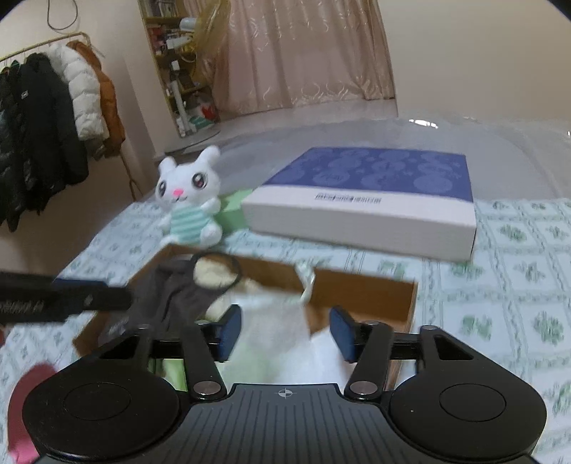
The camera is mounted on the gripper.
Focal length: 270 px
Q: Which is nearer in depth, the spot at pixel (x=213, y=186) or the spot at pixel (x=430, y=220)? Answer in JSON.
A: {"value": "spot at pixel (x=430, y=220)"}
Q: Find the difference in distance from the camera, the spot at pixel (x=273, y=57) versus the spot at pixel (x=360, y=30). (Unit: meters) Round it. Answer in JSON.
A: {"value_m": 0.4}
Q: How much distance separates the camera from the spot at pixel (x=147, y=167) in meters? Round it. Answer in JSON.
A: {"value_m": 1.5}
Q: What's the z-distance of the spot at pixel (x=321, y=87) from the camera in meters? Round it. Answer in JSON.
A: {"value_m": 1.6}
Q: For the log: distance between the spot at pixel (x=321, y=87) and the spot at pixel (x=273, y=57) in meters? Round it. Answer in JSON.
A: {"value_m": 0.4}
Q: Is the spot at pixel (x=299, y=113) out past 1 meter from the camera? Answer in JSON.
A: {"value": true}
